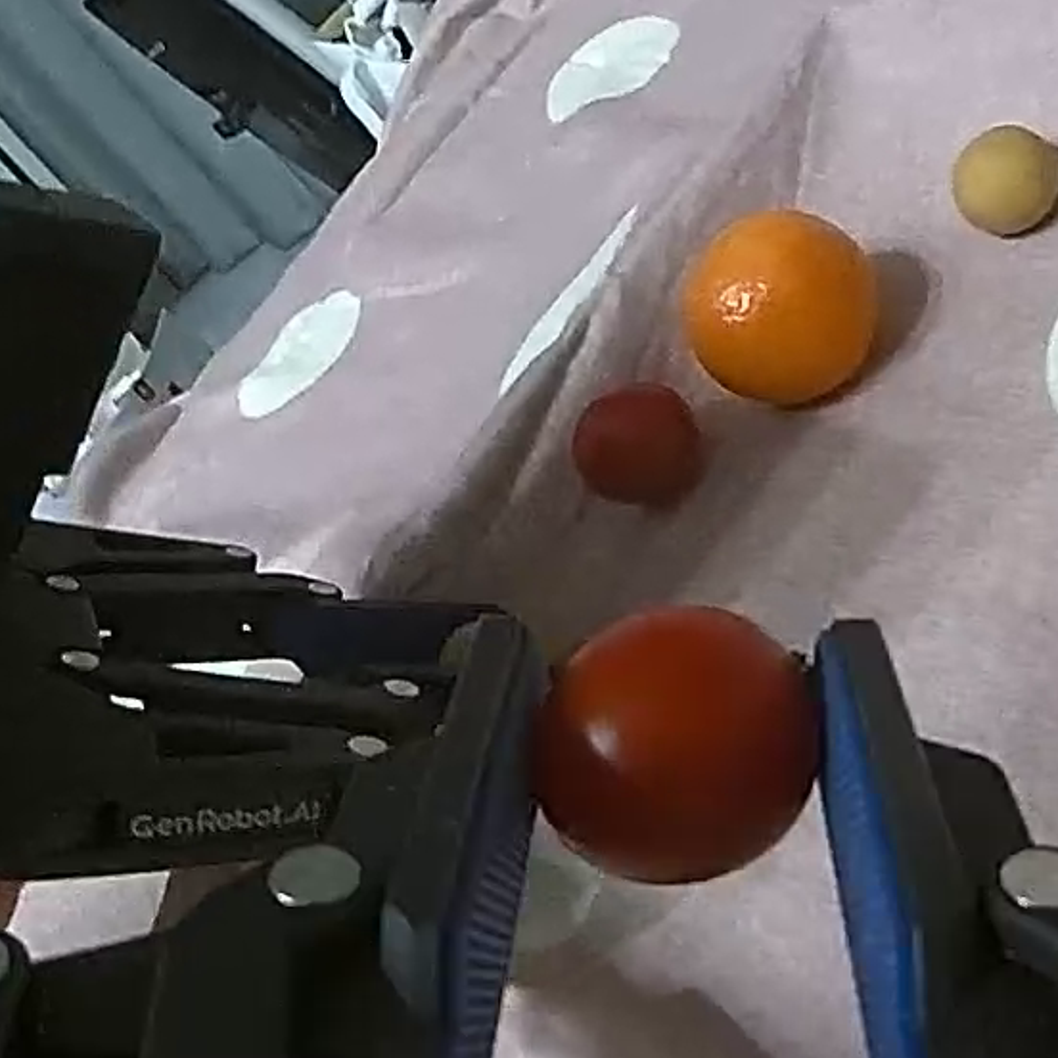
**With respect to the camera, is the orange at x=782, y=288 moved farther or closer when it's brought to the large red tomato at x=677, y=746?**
closer

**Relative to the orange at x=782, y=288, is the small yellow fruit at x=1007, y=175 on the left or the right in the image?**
right

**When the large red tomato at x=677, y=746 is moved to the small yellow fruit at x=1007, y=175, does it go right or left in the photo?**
right

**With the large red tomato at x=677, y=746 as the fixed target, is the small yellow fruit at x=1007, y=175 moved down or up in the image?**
down

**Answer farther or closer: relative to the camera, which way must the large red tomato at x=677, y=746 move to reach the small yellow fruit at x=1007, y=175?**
farther

